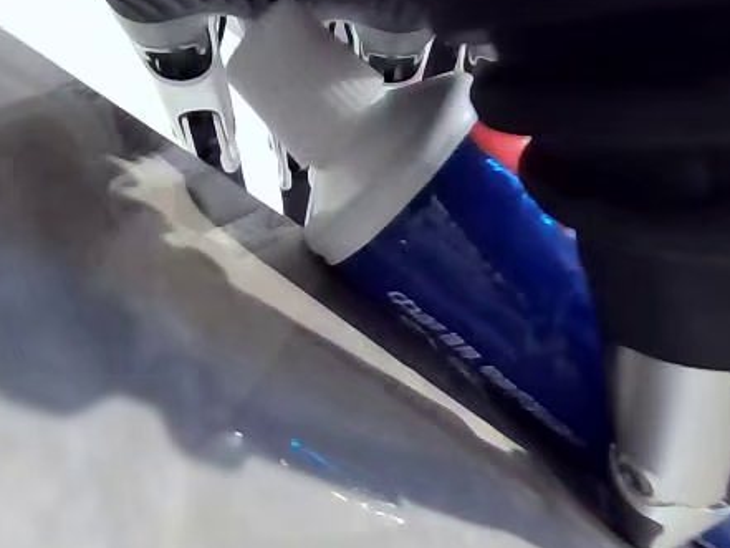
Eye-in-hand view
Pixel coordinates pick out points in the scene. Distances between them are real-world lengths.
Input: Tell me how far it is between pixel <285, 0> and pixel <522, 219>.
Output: 52 millimeters
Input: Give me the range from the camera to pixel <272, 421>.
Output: 71 millimeters
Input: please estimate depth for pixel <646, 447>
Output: 77 millimeters
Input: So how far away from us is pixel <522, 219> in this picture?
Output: 87 millimeters
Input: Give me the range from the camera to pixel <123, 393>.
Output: 63 millimeters
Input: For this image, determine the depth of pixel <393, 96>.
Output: 81 millimeters
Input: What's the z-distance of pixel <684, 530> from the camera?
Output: 88 millimeters
